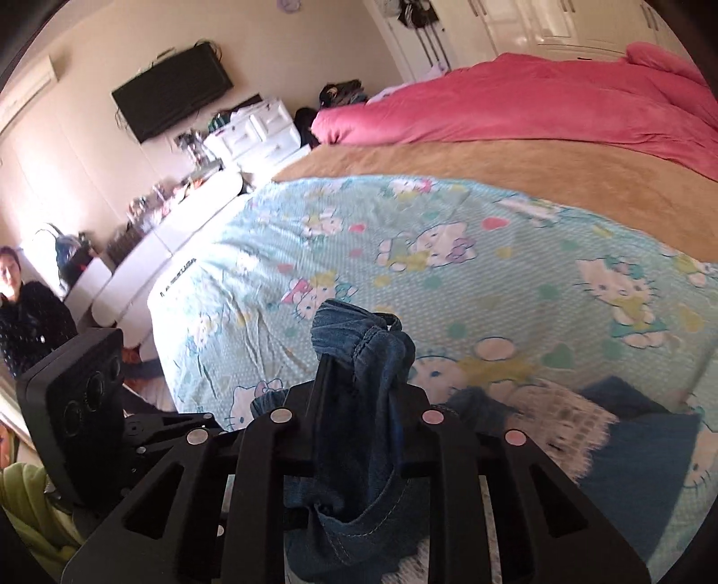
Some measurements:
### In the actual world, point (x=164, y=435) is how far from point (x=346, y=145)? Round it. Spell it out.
ninety-four centimetres

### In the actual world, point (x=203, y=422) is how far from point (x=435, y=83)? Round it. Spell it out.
ninety-four centimetres

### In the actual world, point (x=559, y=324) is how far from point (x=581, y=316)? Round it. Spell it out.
three centimetres

